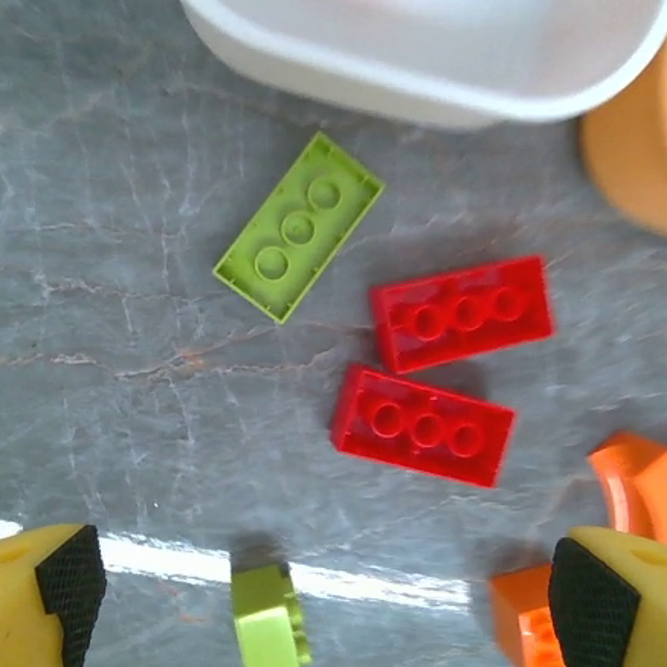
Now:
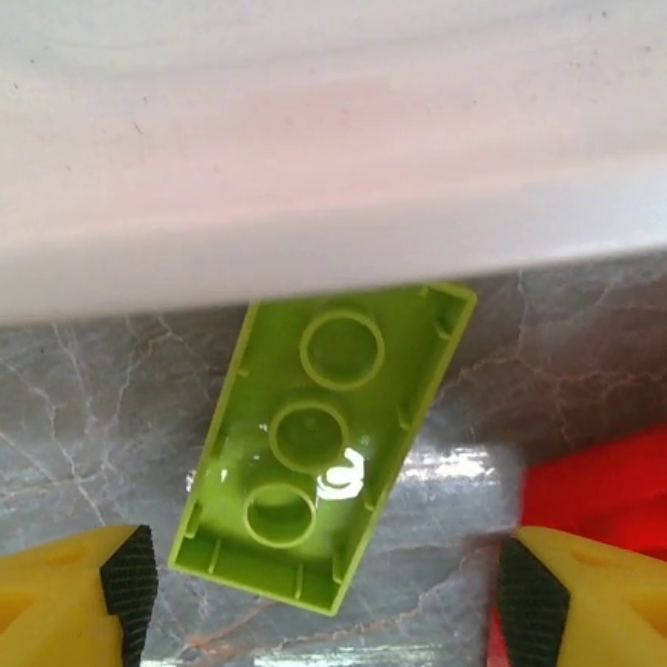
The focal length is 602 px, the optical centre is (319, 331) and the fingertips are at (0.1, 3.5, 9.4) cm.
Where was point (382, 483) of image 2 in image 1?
[322, 264]
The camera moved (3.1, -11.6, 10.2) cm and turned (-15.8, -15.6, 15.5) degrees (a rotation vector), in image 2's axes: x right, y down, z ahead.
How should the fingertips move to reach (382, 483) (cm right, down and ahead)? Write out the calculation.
In image 1: (322, 264)
Lens distortion: small
Corrected for the turn = (322, 264) rotated by (15.8, 15.6, -15.5) degrees = (451, 59)
Disparity in y = 59 - 483 = -424 px
Pixels from centre = 59 - 331 = -272 px
Depth = (focal length · move down - pixels from centre · move ahead) / disparity = (602 · (-11.6) - (-272) · 10.2) / (-424) = (-6983.2 - (-2774.4)) / (-424) = -4208.8 / (-424) = 9.9 cm
Right of the camera = (x - centre x) · depth / focal length = (382 - 319) · 9.9 / 602 = 1.0 cm
Down from the camera = (y - centre y) · depth / focal length = (483 - 331) · 9.9 / 602 = 2.5 cm
From the fingertips = (right, down, depth) - fingertips = (1.0, 2.5, 9.9) - (0.1, 3.5, 9.4) = (0.9, -1.0, 0.5) cm
Between the fingers? maybe
